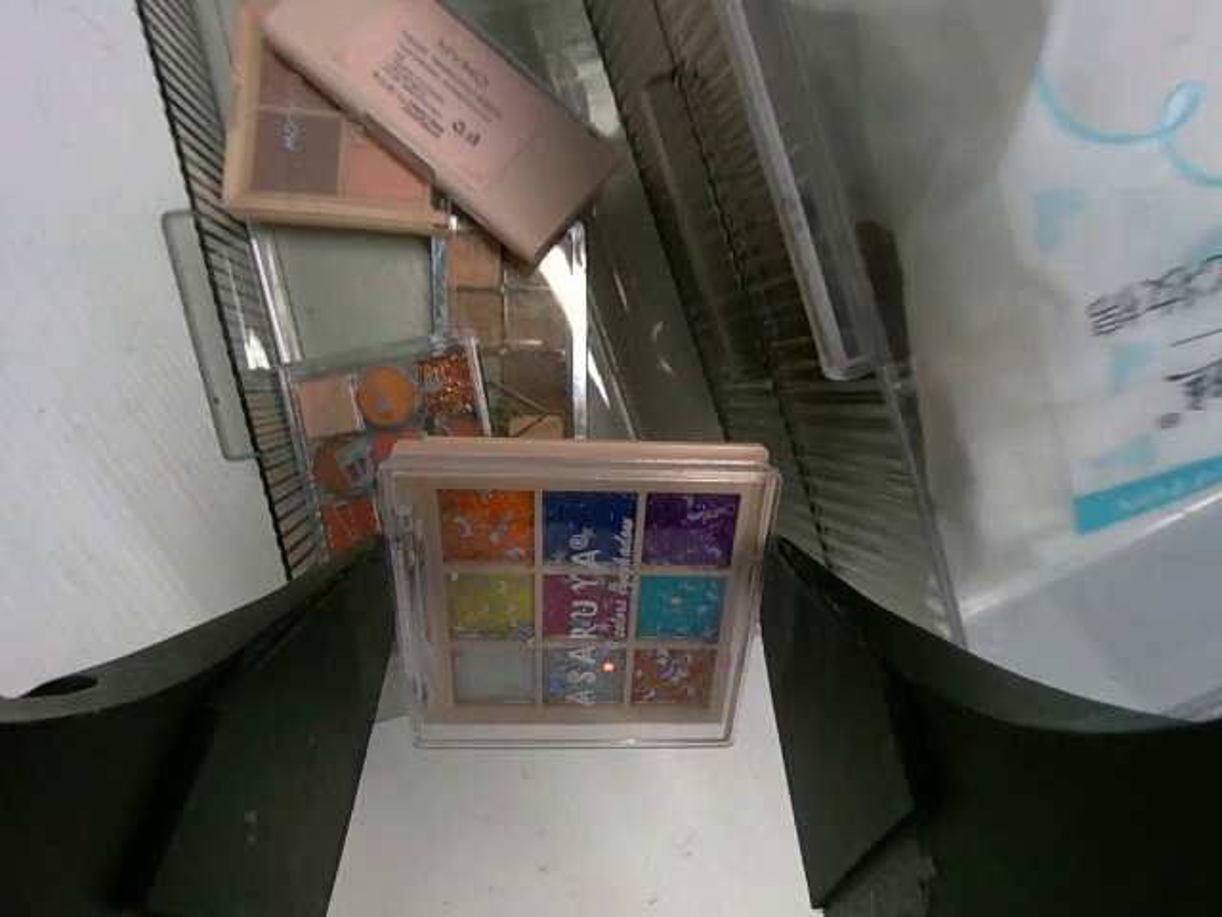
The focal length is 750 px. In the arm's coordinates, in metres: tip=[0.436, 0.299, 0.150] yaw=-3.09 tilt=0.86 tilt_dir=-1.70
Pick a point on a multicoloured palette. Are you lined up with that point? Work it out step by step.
Multicoloured palette: at (581, 589)
Where the gripper would land if it went straight down: (579, 553)
Error right in the image ≈ -0.001 m
Error up in the image ≈ -0.005 m
Image right, in the arm's axes = (cos(yaw), sin(yaw)) = (cos(-3.09), sin(-3.09)) = (-0.999, -0.052)
Image up, in the arm's axes = (-sin(yaw), cos(yaw)) = (0.052, -0.999)
Move = error right · image right + error up · image up = -0.001 · (-0.999, -0.052) + (-0.005) · (0.052, -0.999) = (0.001, 0.005) m
Goal = tip + move = (0.436, 0.299) + (0.001, 0.005) = (0.437, 0.304) m
Length of the move = √(0.001² + 0.005²) = 0.005 m
Lined up (within 0.02 m)? 0.005 < 0.02, so yes
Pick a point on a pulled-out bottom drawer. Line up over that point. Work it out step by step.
Pulled-out bottom drawer: at (230, 363)
Where the gripper would land if it went straight down: (579, 553)
Error right in the image ≈ -0.086 m
Error up in the image ≈ 0.043 m
Image right, in the arm's axes = (cos(yaw), sin(yaw)) = (cos(-3.09), sin(-3.09)) = (-0.999, -0.052)
Image up, in the arm's axes = (-sin(yaw), cos(yaw)) = (0.052, -0.999)
Move = error right · image right + error up · image up = -0.086 · (-0.999, -0.052) + 0.043 · (0.052, -0.999) = (0.088, -0.038) m
Goal = tip + move = (0.436, 0.299) + (0.088, -0.038) = (0.524, 0.261) m
Length of the move = √(0.088² + (-0.038)²) = 0.096 m
Already lined up (within 0.02 m)? 0.096 ≥ 0.02, so no
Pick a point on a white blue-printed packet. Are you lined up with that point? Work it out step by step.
White blue-printed packet: at (1146, 306)
Where the gripper would land if it went straight down: (579, 553)
Error right in the image ≈ 0.067 m
Error up in the image ≈ 0.042 m
Image right, in the arm's axes = (cos(yaw), sin(yaw)) = (cos(-3.09), sin(-3.09)) = (-0.999, -0.052)
Image up, in the arm's axes = (-sin(yaw), cos(yaw)) = (0.052, -0.999)
Move = error right · image right + error up · image up = 0.067 · (-0.999, -0.052) + 0.042 · (0.052, -0.999) = (-0.065, -0.045) m
Goal = tip + move = (0.436, 0.299) + (-0.065, -0.045) = (0.371, 0.254) m
Length of the move = √((-0.065)² + (-0.045)²) = 0.079 m
Lined up (within 0.02 m)? 0.079 ≥ 0.02, so no
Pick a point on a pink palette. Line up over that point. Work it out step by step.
Pink palette: at (440, 119)
Where the gripper would land if it went straight down: (579, 553)
Error right in the image ≈ -0.029 m
Error up in the image ≈ 0.118 m
Image right, in the arm's axes = (cos(yaw), sin(yaw)) = (cos(-3.09), sin(-3.09)) = (-0.999, -0.052)
Image up, in the arm's axes = (-sin(yaw), cos(yaw)) = (0.052, -0.999)
Move = error right · image right + error up · image up = -0.029 · (-0.999, -0.052) + 0.118 · (0.052, -0.999) = (0.035, -0.116) m
Goal = tip + move = (0.436, 0.299) + (0.035, -0.116) = (0.471, 0.183) m
Length of the move = √(0.035² + (-0.116)²) = 0.121 m
Already lined up (within 0.02 m)? 0.121 ≥ 0.02, so no
